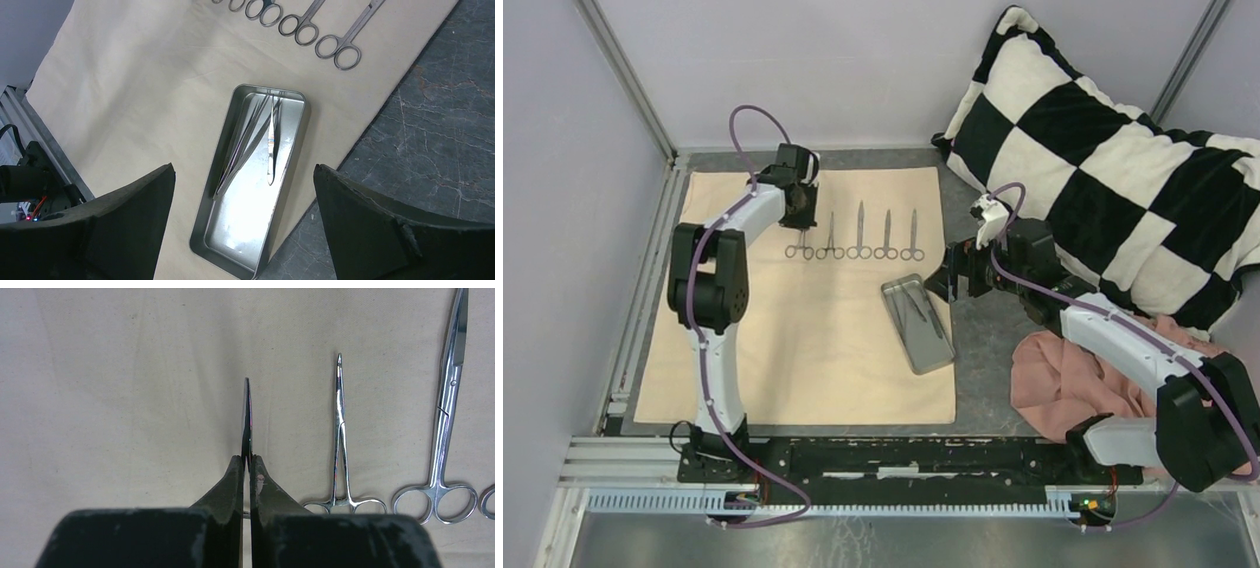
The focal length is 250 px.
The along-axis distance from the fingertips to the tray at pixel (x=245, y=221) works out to 2.9 cm.
